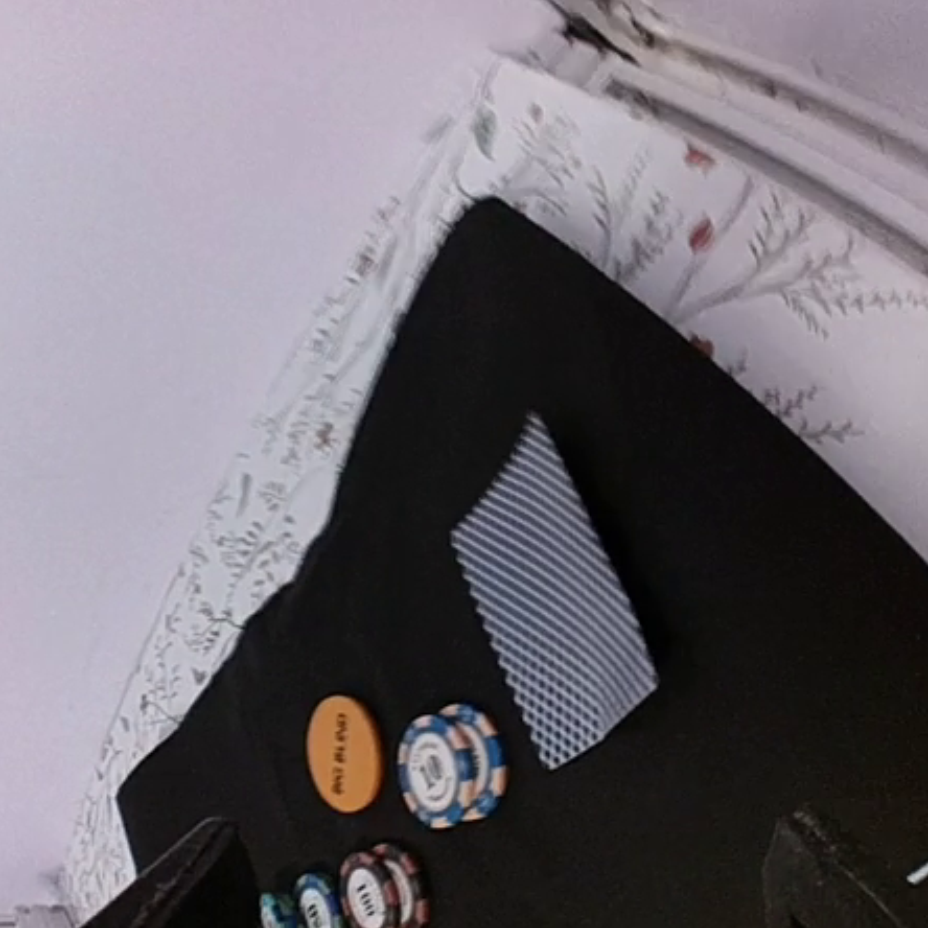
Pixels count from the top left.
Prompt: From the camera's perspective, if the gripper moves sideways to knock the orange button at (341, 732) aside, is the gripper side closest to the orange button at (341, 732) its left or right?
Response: Left.

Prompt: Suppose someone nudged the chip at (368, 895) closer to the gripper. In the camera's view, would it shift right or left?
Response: Right.

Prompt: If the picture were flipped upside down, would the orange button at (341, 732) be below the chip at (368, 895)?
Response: Yes.

